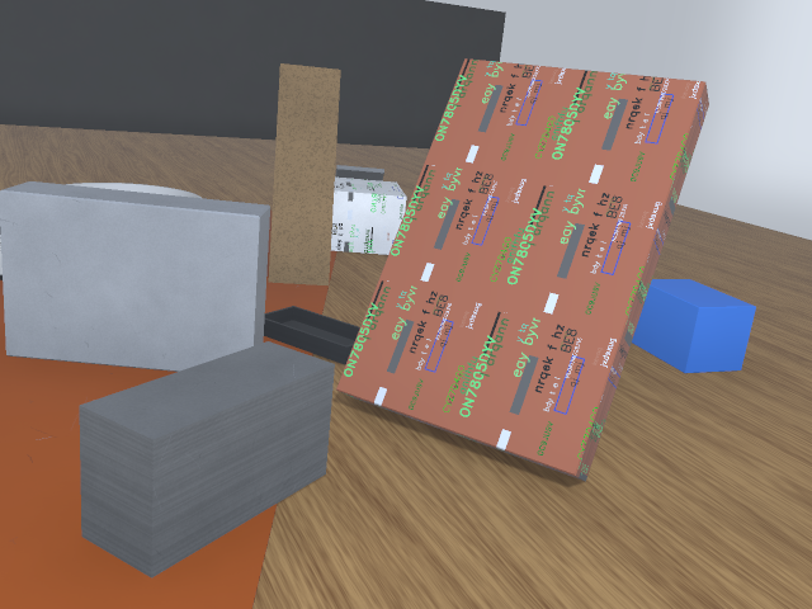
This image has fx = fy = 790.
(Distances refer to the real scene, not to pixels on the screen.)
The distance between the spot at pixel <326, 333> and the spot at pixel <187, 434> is 220 millimetres.
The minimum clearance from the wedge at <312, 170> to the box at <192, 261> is 140 millimetres.
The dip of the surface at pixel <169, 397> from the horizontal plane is 0 deg.
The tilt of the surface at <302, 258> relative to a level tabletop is 74 deg.
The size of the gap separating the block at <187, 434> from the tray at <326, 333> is 100 millimetres.
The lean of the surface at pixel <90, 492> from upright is 0 deg.
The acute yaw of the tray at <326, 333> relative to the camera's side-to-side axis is 34 deg.
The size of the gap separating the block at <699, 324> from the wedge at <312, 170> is 200 millimetres.
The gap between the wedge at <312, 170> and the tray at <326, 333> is 81 millimetres.
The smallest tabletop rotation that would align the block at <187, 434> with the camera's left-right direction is 58 deg.
